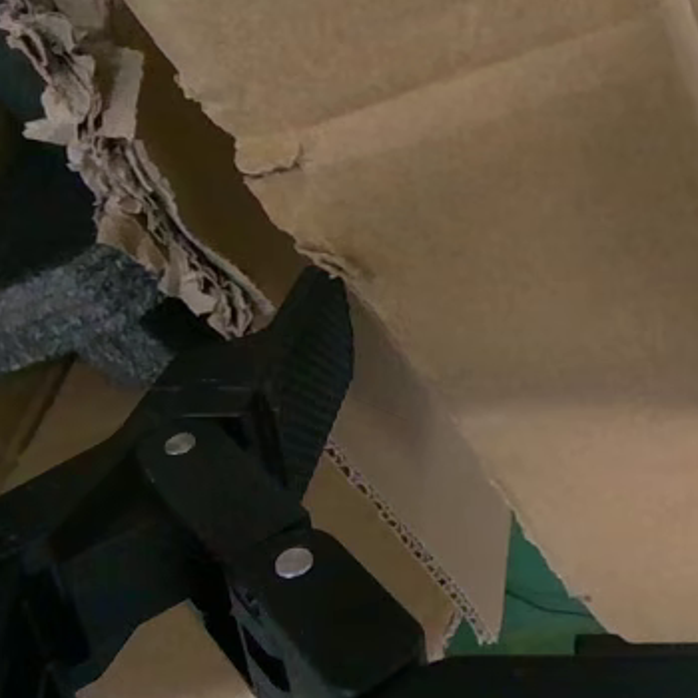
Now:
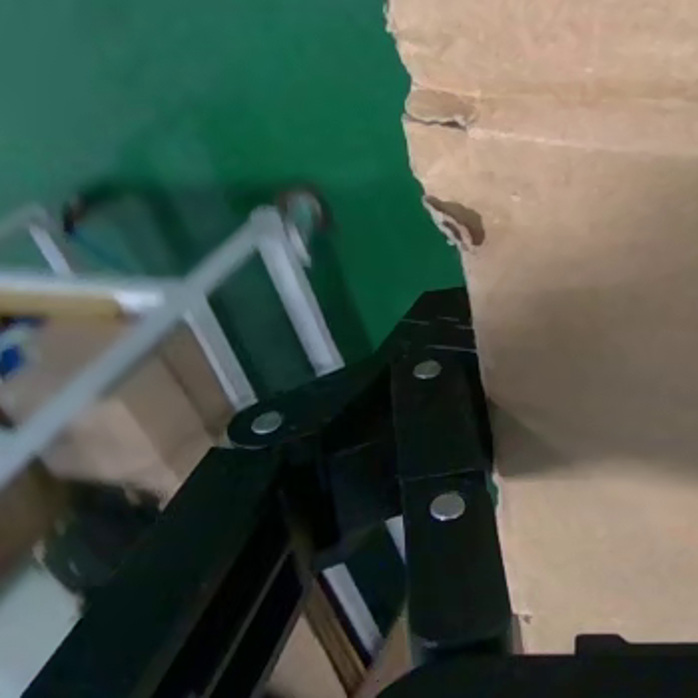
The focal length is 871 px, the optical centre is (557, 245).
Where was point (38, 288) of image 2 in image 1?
out of view
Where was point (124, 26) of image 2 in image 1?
out of view
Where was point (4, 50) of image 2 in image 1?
out of view
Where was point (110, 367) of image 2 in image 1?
out of view
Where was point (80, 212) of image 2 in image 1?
out of view
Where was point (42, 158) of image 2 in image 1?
out of view
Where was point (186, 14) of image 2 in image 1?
out of view
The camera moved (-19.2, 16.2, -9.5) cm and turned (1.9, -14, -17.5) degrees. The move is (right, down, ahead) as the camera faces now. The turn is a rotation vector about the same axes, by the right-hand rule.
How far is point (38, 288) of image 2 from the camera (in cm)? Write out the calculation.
Same point in image 1: out of view, so can't triangulate
Depth by eye ≈ 155.1 cm
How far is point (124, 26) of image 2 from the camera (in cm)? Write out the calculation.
Same point in image 1: out of view, so can't triangulate
Depth by eye ≈ 171.3 cm
